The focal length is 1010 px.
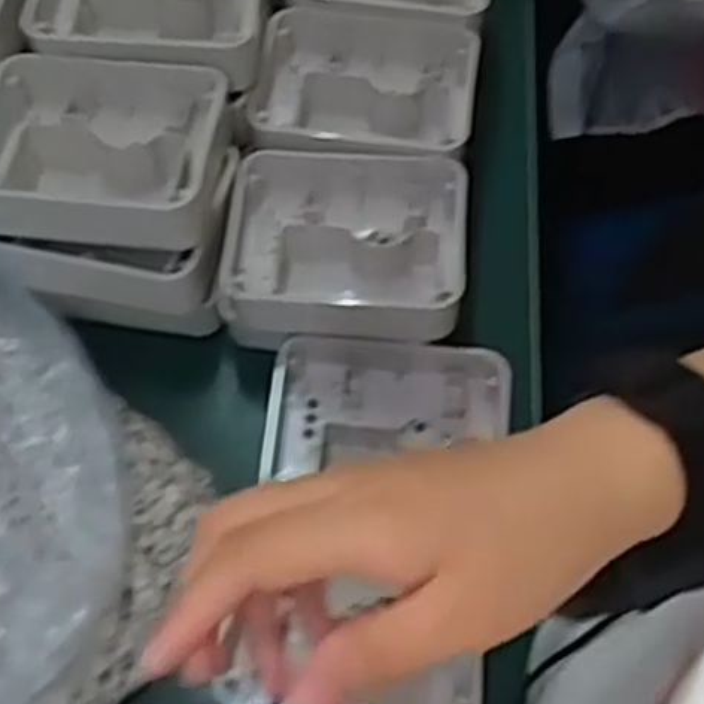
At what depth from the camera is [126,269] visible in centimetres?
53.2

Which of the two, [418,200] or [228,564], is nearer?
[228,564]

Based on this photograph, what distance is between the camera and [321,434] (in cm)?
58.2

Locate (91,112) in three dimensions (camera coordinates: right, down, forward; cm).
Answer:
(-15.1, -13.9, 57.2)

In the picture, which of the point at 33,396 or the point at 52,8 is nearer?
the point at 33,396

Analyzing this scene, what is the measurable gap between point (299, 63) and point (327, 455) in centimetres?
24.6

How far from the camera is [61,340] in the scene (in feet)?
1.784

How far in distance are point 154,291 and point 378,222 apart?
143mm

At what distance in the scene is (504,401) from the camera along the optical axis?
0.575 metres

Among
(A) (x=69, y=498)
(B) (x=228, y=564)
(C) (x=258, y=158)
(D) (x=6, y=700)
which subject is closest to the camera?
(B) (x=228, y=564)

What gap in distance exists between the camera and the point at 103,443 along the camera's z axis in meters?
0.520

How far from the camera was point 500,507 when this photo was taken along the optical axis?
0.927 ft

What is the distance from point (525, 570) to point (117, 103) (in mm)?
385

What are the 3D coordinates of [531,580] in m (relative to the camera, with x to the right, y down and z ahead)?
(0.049, 0.062, 0.286)

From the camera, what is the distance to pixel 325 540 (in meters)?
0.274

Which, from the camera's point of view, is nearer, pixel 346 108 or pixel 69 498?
pixel 69 498

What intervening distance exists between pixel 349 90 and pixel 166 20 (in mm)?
115

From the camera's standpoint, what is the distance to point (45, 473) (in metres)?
0.515

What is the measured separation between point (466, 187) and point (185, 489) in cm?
22.6

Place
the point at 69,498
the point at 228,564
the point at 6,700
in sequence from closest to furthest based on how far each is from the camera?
the point at 228,564
the point at 6,700
the point at 69,498

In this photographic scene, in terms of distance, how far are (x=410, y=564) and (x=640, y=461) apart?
7.3 centimetres

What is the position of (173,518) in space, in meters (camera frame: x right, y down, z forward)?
(-0.092, 0.085, 0.532)

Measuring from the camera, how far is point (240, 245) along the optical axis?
59.1 cm
